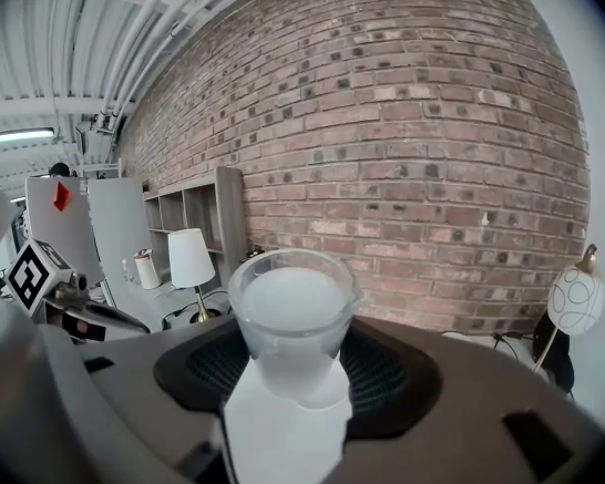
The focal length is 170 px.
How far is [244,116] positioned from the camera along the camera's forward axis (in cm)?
58.1

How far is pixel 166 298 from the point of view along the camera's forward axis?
71.2 centimetres

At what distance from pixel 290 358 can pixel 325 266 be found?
0.145ft

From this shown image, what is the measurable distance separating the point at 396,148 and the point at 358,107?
0.171 m

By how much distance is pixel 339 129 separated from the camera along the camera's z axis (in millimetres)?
455

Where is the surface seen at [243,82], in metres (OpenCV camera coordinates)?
(-0.254, -0.708, 0.538)

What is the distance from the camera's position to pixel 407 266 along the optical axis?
0.475 meters

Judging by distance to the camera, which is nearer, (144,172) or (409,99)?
(409,99)

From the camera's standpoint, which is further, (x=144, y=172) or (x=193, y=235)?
(x=144, y=172)

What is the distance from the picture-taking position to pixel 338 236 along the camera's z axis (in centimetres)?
54.9

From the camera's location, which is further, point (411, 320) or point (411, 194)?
point (411, 320)

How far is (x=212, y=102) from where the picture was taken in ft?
2.081

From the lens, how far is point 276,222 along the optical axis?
2.100 feet

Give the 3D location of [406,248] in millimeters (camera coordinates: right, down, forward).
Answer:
(312, 22, 465)

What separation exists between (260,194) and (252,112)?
353 millimetres

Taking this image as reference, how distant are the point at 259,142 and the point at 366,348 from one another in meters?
0.705

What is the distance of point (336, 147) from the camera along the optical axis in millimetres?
476

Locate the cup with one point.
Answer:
(291, 308)
